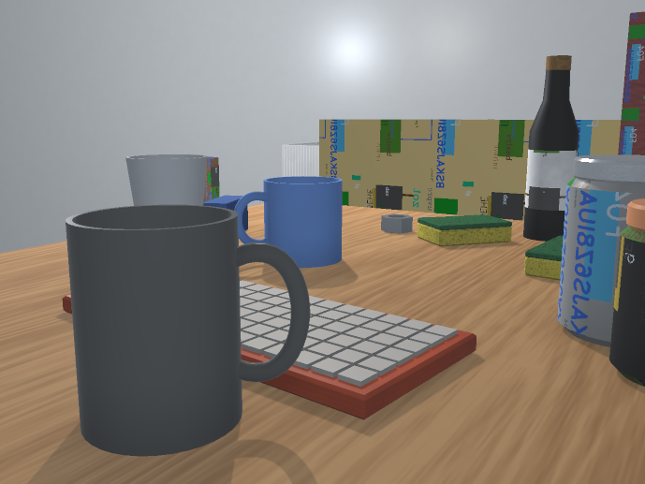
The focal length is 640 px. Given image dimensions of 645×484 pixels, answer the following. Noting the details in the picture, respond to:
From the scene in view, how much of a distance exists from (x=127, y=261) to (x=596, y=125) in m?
0.952

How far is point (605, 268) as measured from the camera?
436 millimetres

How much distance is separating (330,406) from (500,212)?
87.5 centimetres

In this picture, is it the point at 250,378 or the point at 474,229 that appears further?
the point at 474,229

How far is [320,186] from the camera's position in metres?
0.667

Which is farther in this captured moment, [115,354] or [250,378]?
[250,378]

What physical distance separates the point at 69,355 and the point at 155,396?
161 mm

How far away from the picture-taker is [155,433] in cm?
30.1

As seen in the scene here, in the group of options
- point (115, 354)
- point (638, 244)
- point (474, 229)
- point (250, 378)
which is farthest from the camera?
point (474, 229)

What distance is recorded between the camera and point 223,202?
2.709 feet

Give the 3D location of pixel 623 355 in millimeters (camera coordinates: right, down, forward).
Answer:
(180, 68, 388)

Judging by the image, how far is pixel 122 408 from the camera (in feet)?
0.980

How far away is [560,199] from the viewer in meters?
0.812

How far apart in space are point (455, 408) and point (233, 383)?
0.403 feet

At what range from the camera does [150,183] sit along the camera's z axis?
66.0 centimetres

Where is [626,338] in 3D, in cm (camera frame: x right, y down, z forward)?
(18.1, 5.7, 38.5)

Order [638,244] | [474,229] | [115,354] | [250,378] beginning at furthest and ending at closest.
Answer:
[474,229] → [638,244] → [250,378] → [115,354]

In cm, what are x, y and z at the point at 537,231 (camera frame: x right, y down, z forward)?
(27.6, -1.3, 82.7)

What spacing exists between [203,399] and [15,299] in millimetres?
331

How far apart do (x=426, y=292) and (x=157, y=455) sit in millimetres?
335

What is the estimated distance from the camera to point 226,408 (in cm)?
32.2

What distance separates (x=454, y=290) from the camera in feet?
1.940
